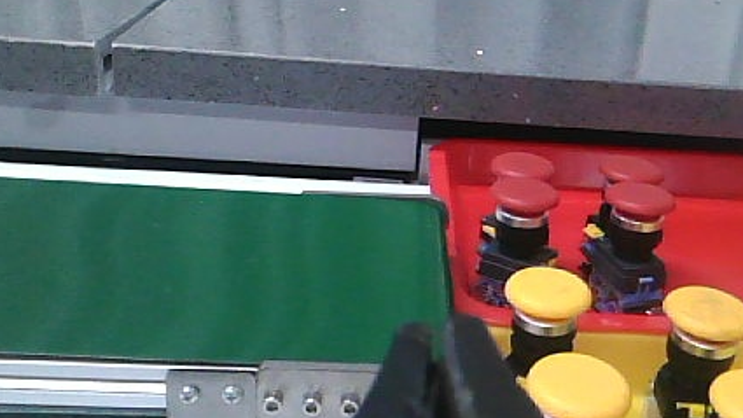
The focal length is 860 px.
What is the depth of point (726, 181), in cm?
65.7
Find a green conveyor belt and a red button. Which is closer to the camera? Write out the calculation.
Green conveyor belt: pixel (18, 268), depth ≈ 36.9 cm
Red button: pixel (523, 198), depth ≈ 46.0 cm
Compare the depths: 36.9 < 46.0
Closer to the camera: green conveyor belt
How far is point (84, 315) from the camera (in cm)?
34.2
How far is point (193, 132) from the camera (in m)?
0.635
